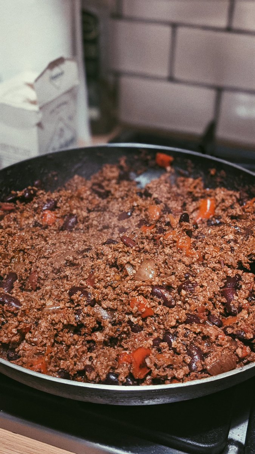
the kidney bean at pixel 82,294 → the diced red pepper at pixel 140,362 length (centimetres)	6
camera-to-diced red pepper at pixel 140,362 distance (centimetres)	37
measured distance the point at 68,210 to the point at 230,249 (centimetres)	13
farther one between the point at 230,249 and the point at 204,170	point at 204,170
camera range to the kidney bean at pixel 82,294 (centimetres)	39
the point at 179,306 depth (from camera) (centimetres)	39
camera-to-point at 68,210 distance (centimetres)	46
